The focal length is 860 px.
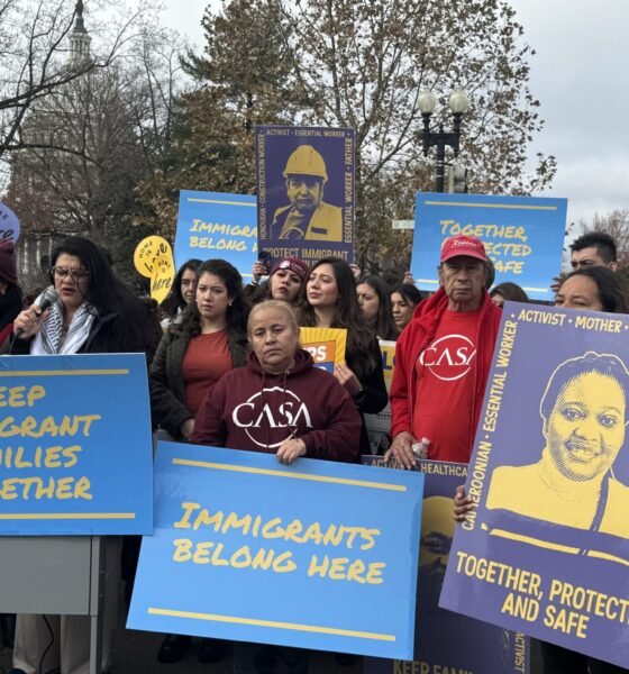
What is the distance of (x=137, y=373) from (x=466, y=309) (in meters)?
1.36

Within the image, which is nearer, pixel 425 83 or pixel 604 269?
pixel 604 269

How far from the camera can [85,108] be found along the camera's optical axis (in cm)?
3372

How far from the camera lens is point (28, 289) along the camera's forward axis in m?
33.6

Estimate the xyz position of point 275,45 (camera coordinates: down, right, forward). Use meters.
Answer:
(-7.08, -0.94, 20.84)

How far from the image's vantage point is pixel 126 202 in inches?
1361

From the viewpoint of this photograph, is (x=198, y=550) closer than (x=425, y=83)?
Yes

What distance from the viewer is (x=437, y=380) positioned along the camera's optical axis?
11.3ft

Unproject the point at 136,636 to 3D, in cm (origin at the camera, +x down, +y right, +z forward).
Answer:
(158, -94, 454)

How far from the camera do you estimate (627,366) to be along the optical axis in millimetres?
2482

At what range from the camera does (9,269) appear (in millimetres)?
4137

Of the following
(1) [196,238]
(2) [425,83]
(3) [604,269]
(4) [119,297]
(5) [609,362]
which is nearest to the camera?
(5) [609,362]

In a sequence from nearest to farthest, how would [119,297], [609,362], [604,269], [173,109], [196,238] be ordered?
[609,362] → [604,269] → [119,297] → [196,238] → [173,109]

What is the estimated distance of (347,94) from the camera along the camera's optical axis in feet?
61.2

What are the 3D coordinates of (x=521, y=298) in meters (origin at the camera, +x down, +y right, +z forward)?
(-0.26, 1.38, 5.71)

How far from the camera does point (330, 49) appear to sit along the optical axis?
1872 centimetres

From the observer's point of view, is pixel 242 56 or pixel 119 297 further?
pixel 242 56

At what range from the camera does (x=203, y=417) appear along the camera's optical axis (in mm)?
3436

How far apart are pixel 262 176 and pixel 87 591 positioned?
10.5 ft

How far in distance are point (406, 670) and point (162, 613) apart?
104 centimetres

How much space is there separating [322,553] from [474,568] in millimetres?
570

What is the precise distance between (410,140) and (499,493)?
57.1 ft

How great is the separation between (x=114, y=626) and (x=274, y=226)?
2603 millimetres
